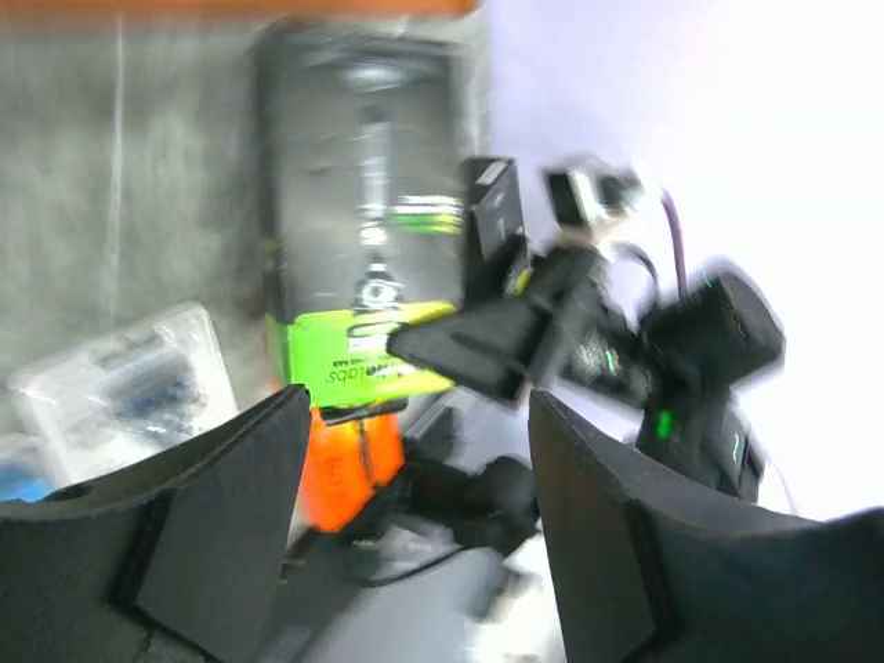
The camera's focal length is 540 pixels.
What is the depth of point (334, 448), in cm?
42.5
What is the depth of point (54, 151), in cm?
24.6
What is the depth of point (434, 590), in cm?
68.6
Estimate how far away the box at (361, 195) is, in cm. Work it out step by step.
Physical size ≈ 18.7 cm
Opposite edges: (358, 32), (365, 402)
Size in the image = sqrt((365 - 358)^2 + (402 - 32)^2) = 370 px
Depth = focal length * physical size / size in the image = 540 * 18.7 / 370 = 27.3 cm
